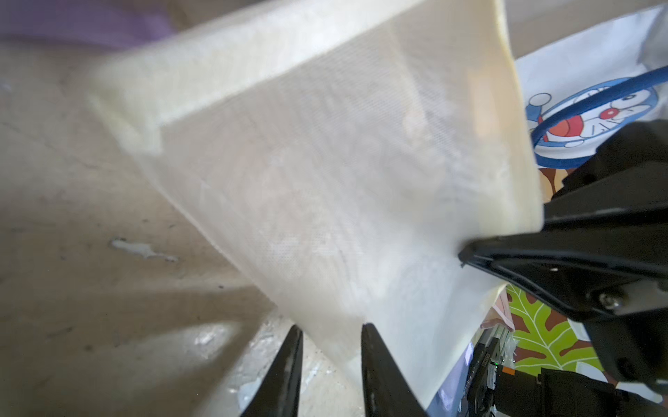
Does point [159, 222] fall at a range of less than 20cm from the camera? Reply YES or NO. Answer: YES
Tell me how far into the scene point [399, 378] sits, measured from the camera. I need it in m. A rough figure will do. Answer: 0.07m
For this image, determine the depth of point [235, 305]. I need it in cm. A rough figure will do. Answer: 9cm
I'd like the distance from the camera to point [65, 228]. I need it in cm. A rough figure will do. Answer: 6cm
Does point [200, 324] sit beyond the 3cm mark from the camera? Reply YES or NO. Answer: YES
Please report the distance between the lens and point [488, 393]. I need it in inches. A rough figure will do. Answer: 14in
